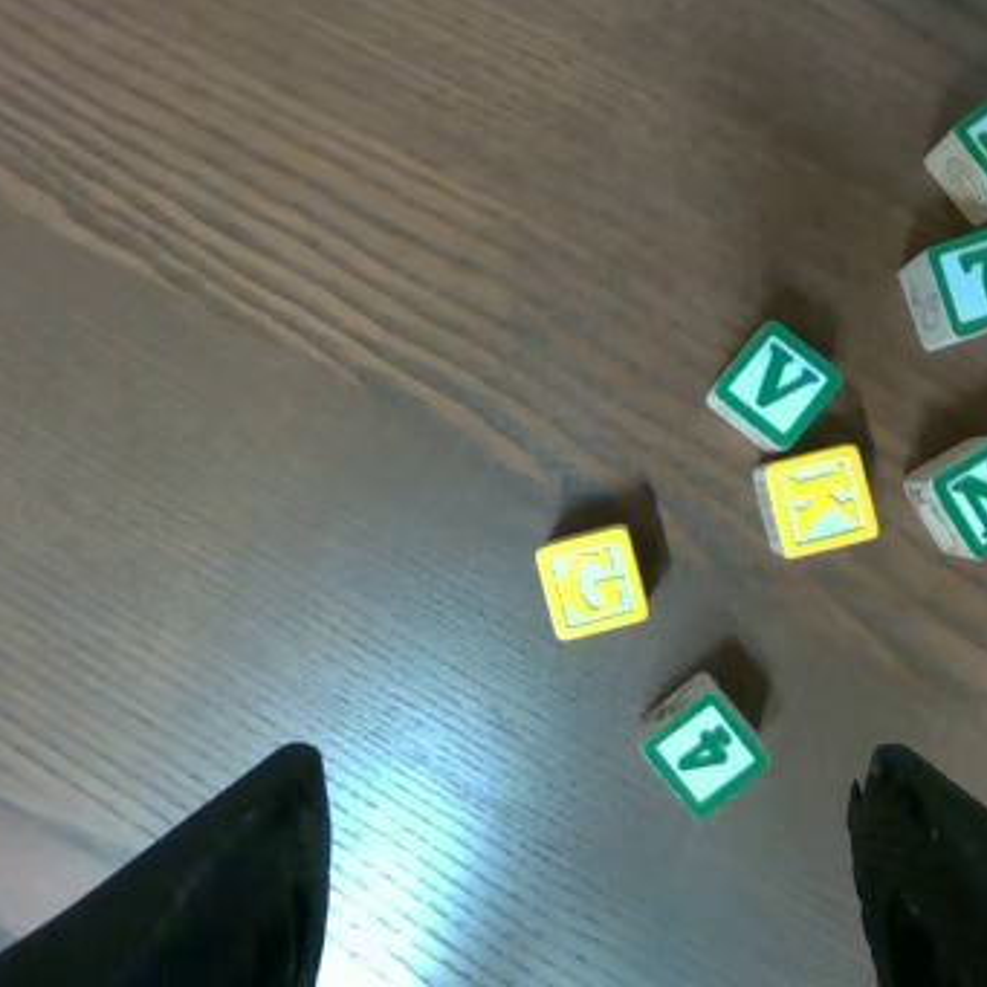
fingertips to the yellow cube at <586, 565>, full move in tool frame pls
right by 2 mm, then down by 85 mm, then forward by 181 mm
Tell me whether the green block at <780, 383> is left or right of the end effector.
right
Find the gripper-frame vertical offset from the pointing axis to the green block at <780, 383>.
down by 34 mm
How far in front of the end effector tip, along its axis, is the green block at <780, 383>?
205 mm
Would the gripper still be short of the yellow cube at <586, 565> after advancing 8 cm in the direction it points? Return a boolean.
true
